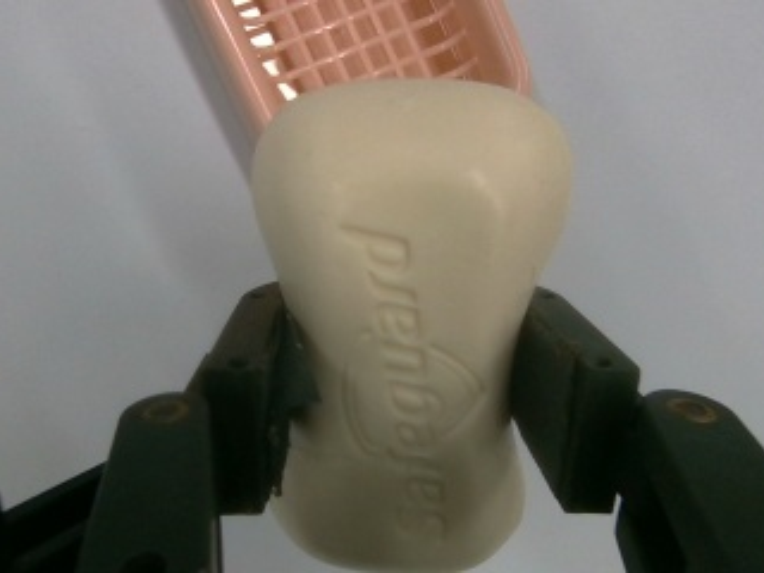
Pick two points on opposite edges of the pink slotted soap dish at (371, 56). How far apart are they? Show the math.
Physical size ≈ 10.1 cm
Edge pixels: (218, 71), (528, 71)
Apparent size = 528 - 218 = 310 px
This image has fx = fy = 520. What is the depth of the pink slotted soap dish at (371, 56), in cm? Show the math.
Depth = focal length * physical size / apparent size = 520 * 10.1 / 310 = 16.9 cm
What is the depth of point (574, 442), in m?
0.075
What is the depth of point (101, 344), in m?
0.171
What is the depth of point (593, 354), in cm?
7.6
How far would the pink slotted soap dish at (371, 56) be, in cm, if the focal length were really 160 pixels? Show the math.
Depth = focal length * physical size / apparent size = 160 * 10.1 / 310 = 5.2 cm
